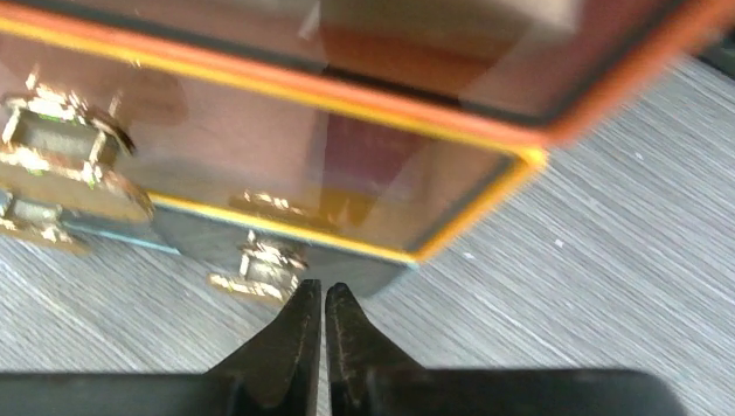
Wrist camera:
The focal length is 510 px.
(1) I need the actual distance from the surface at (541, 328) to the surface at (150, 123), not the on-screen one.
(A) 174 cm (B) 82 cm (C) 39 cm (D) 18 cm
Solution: (D)
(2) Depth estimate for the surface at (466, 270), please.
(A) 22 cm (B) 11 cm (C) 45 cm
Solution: (A)
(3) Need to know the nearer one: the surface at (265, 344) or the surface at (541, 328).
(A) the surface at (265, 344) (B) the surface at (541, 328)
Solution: (A)
